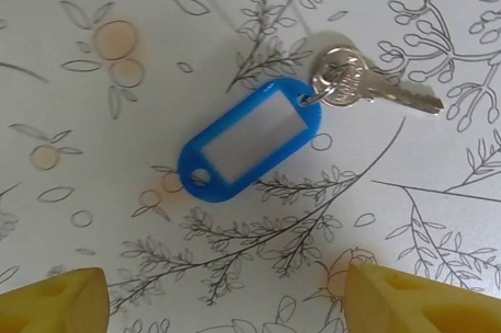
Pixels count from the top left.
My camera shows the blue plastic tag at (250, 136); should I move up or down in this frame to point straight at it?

up

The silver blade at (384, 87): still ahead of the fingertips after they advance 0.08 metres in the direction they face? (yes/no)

no

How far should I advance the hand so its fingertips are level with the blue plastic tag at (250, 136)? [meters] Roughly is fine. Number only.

0.05

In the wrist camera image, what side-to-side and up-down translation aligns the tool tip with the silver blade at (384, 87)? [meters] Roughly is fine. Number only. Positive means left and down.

-0.05, -0.03

